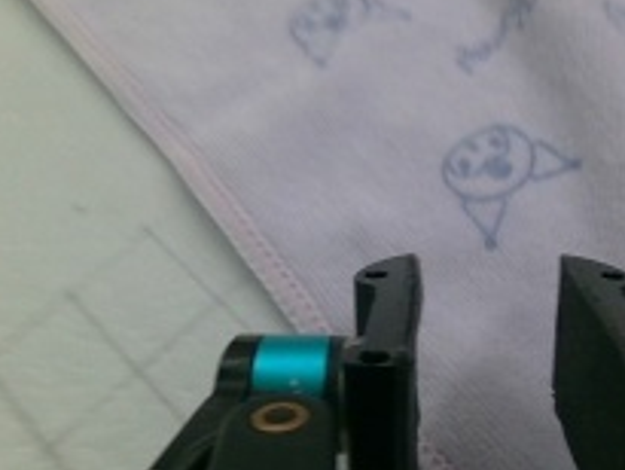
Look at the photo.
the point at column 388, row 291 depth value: 89 mm.
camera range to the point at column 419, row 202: 139 mm.
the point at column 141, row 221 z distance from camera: 149 mm.
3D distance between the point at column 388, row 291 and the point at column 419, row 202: 54 mm.
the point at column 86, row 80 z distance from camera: 174 mm.
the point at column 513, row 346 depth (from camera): 119 mm.
